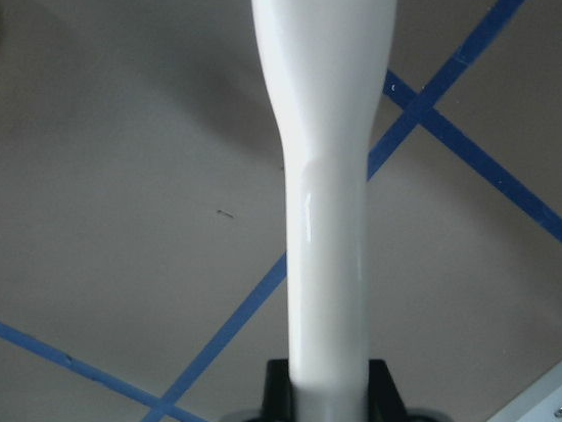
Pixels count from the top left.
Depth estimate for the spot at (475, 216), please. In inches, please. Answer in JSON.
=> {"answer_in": 9.9}
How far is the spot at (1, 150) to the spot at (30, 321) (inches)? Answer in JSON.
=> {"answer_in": 4.0}
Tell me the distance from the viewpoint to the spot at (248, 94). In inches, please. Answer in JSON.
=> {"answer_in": 8.7}
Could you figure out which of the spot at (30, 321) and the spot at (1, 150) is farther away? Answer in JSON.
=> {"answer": "spot at (30, 321)"}
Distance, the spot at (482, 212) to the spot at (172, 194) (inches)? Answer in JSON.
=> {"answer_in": 6.4}
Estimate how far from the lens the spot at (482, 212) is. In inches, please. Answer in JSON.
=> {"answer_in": 9.8}
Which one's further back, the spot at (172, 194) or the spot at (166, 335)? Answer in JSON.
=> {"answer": "spot at (166, 335)"}
